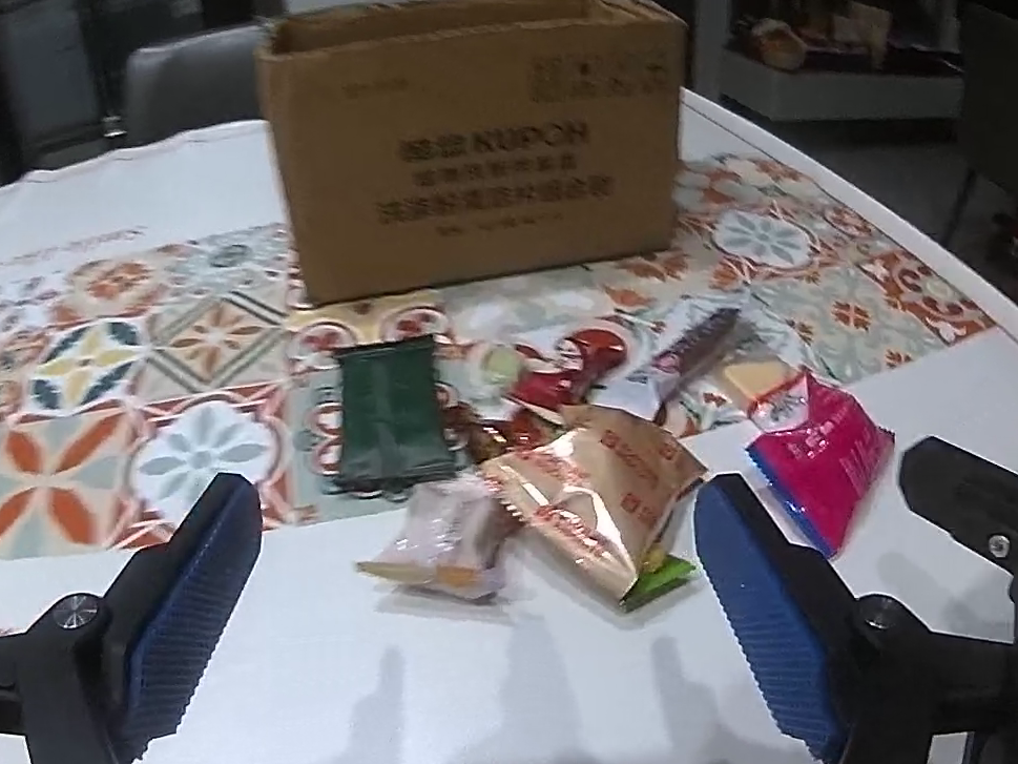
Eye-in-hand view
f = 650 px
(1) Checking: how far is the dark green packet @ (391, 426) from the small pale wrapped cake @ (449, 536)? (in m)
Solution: 0.080
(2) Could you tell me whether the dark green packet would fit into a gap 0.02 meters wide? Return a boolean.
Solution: false
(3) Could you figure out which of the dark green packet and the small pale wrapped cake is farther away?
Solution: dark green packet
